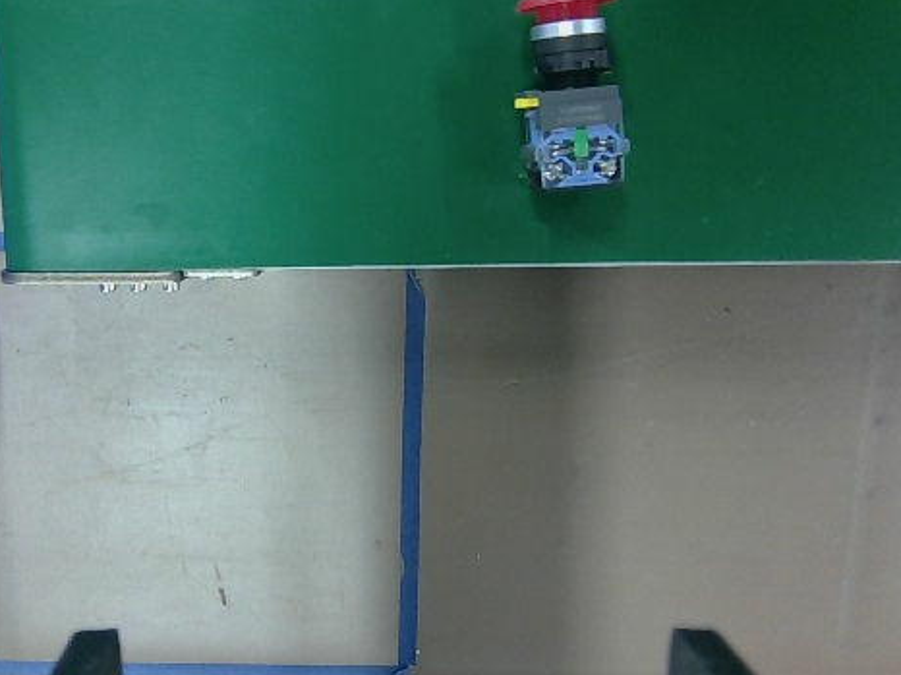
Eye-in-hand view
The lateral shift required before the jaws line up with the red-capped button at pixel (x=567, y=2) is 81 mm right.
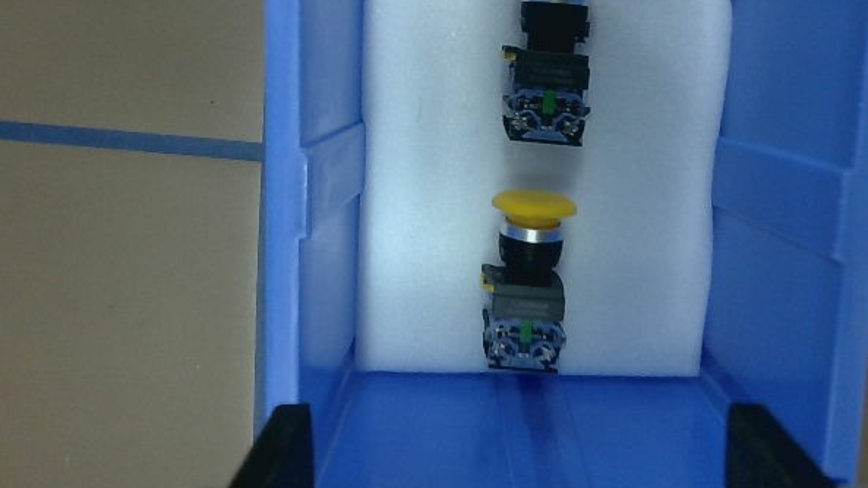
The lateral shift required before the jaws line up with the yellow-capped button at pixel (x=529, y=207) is 11 mm right.
